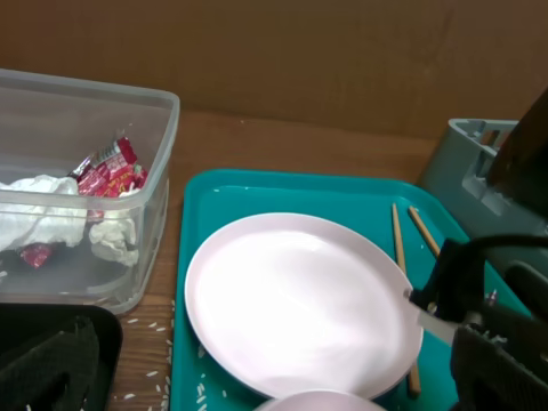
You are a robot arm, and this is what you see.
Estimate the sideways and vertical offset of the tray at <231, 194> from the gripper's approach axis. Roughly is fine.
The sideways and vertical offset from the gripper's axis to the tray at <231, 194> is 5cm to the left and 10cm down.
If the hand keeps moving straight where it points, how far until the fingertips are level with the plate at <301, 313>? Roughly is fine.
16cm in the pointing direction.
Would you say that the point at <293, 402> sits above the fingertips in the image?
No.
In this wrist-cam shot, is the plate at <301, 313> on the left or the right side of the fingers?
The answer is right.
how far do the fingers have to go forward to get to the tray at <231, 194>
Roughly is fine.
It's 31cm.
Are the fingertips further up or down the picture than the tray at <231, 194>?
In the picture, the fingertips appear further down.
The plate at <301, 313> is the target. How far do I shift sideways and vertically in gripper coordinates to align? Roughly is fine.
The gripper should go 2cm to the right and 13cm down.
